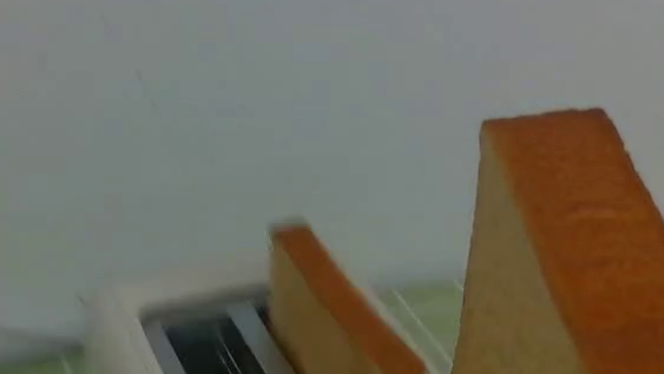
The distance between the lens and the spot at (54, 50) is 59.0 cm.
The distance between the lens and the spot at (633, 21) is 73.5 cm.
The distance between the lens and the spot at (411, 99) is 69.8 cm.
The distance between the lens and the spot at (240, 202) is 68.7 cm.
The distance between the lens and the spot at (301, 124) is 67.6 cm.
